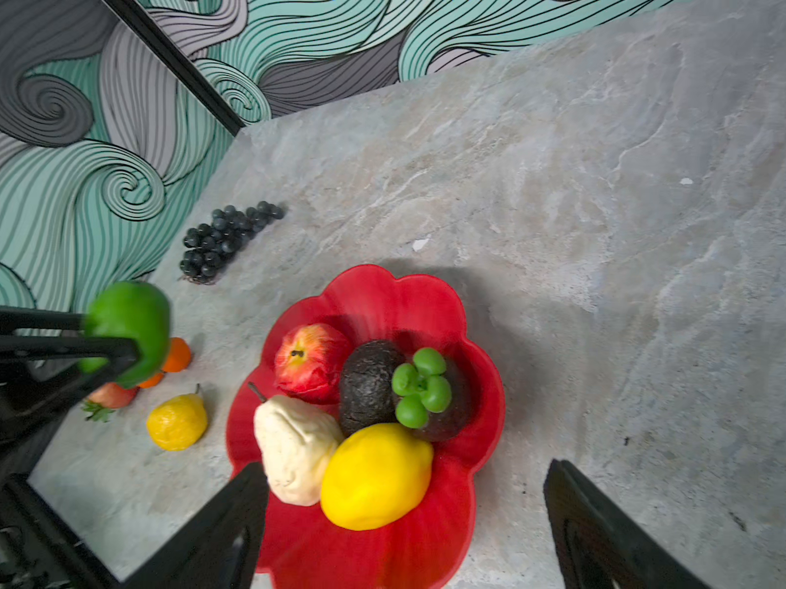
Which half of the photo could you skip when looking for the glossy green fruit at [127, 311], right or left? Right.
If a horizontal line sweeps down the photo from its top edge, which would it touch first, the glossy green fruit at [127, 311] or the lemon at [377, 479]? The glossy green fruit.
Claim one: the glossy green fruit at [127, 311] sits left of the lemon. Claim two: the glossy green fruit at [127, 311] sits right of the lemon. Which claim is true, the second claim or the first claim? The first claim.
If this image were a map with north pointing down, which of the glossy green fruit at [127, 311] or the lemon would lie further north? The lemon.
